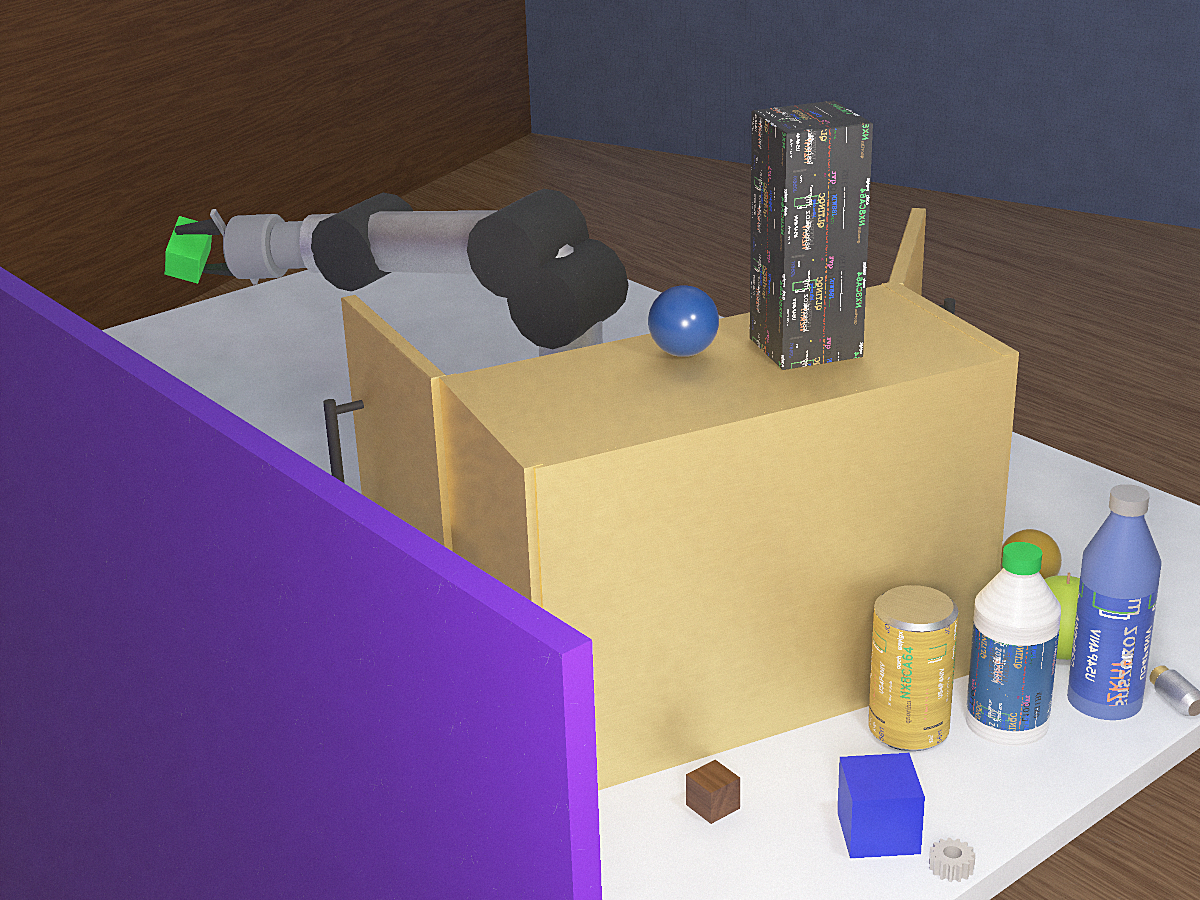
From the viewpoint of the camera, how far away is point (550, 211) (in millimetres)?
1772

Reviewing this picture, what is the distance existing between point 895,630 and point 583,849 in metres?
0.487

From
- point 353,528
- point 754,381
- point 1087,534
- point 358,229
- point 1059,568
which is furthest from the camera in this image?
point 358,229

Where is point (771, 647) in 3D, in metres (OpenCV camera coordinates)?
(0.137, 0.158, 1.380)

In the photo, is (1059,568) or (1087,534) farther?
(1087,534)

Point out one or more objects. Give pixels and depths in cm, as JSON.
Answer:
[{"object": "block", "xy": [880, 805], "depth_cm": 126.2}]

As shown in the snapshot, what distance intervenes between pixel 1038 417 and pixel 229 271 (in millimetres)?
2114

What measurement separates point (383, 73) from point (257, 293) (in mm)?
2725

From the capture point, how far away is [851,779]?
128.2 centimetres

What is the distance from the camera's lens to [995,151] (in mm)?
4879

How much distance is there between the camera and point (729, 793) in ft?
4.344

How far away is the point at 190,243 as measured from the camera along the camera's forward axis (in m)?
2.047

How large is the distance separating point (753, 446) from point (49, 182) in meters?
3.052

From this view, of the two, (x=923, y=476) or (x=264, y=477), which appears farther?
(x=923, y=476)

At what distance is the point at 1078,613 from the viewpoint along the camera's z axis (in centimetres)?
141.3

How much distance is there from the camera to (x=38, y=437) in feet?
4.568

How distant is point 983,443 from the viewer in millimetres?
1387

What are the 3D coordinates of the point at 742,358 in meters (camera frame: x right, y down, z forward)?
(0.114, -0.073, 1.375)
